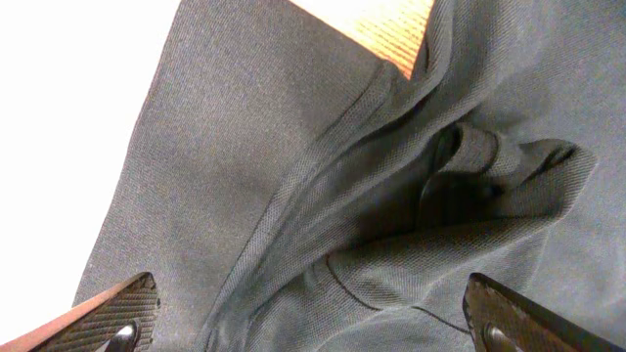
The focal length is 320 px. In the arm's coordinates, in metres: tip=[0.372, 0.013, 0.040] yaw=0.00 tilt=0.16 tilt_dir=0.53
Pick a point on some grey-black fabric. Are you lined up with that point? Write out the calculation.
Grey-black fabric: at (372, 215)
Spot straight below the gripper: (295, 209)
Gap right in the image ≈ 0.035 m
Gap up in the image ≈ -0.005 m
Image right, in the arm's axes = (cos(yaw), sin(yaw)) = (cos(0.00), sin(0.00)) = (1.000, 0.000)
Image up, in the arm's axes = (-sin(yaw), cos(yaw)) = (0.000, 1.000)
Move = gap right · image right + gap up · image up = 0.035 · (1.000, 0.000) + (-0.005) · (0.000, 1.000) = (0.035, -0.005) m
New position = tip + move = (0.372, 0.013) + (0.035, -0.005) = (0.407, 0.008) m
Length of the move = √(0.035² + (-0.005)²) = 0.035 m
Lined up (within 0.02 m)? 0.035 ≥ 0.02, so no
